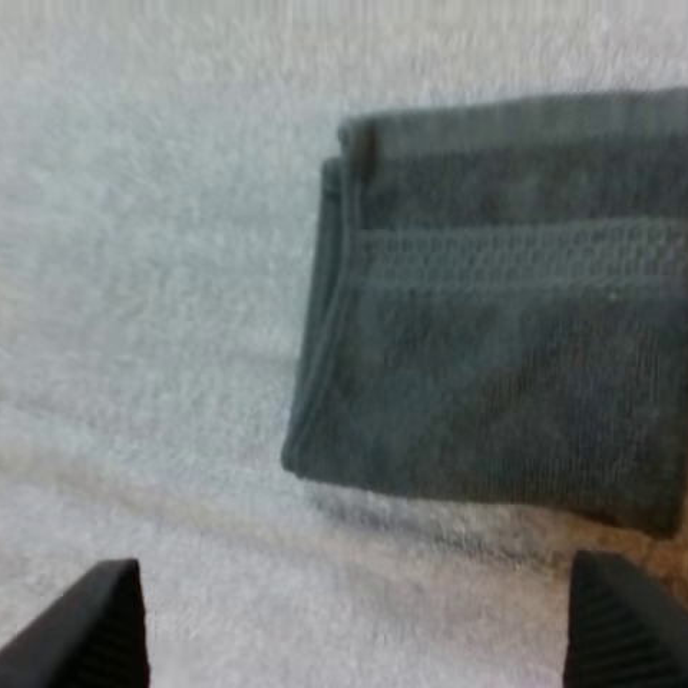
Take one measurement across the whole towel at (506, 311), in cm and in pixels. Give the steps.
Real size ≈ 14.0 cm
Edge pixels: (480, 500), (537, 97)
Size in the image = √((537 - 480)² + (500 - 97)²) = 407 px
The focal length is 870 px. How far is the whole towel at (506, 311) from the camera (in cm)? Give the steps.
Distance from the camera = focal length · real size / size in the image = 870 · 14.0 / 407 = 29.9 cm
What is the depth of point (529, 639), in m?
0.284
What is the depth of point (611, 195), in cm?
28.6
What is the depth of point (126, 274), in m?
0.349
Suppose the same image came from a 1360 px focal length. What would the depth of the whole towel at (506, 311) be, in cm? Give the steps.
Distance from the camera = focal length · real size / size in the image = 1360 · 14.0 / 407 = 46.8 cm
